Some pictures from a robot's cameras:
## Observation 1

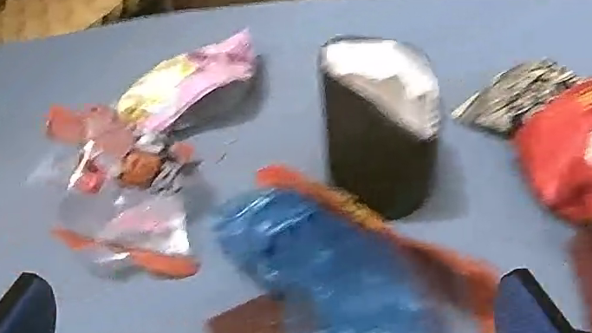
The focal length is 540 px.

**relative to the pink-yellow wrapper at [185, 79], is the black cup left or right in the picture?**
right

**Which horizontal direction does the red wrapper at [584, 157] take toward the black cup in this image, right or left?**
left

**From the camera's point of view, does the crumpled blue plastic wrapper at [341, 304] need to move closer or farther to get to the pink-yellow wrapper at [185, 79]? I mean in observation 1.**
farther

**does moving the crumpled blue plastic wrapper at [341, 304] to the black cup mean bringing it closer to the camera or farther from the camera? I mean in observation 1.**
farther

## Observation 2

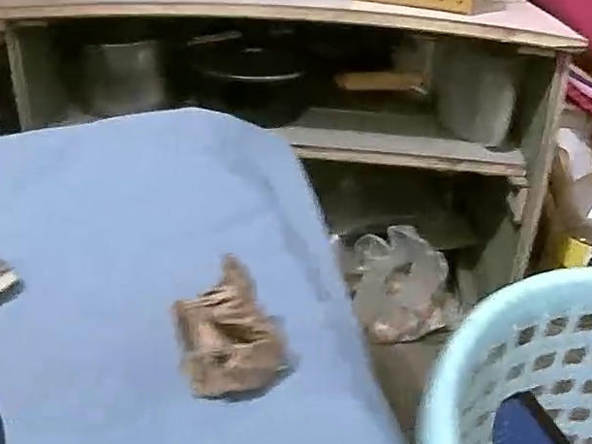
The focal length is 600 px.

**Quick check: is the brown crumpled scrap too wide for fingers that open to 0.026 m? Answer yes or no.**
Yes

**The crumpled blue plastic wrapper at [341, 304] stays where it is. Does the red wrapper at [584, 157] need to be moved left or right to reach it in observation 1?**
left

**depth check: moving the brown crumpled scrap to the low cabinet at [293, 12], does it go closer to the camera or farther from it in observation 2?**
farther

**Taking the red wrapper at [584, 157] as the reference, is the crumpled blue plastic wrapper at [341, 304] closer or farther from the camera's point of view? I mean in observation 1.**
closer

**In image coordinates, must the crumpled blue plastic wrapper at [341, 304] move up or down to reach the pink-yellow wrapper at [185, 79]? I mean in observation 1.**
up

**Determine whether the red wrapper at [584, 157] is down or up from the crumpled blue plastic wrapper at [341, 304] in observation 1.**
up

